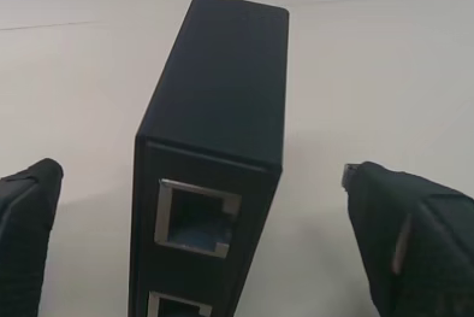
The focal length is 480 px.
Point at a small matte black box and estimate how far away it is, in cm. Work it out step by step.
Pixel: (212, 174)
Edge pixels: (134, 159), (274, 192)
Size in pixels = √((274 - 134)² + (192 - 159)²) = 144 px
Real size ≈ 2.1 cm
Distance from the camera = focal length · real size / size in pixels = 480 · 2.1 / 144 = 7.0 cm
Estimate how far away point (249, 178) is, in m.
0.067
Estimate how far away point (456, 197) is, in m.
0.073
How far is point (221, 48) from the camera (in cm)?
9.3
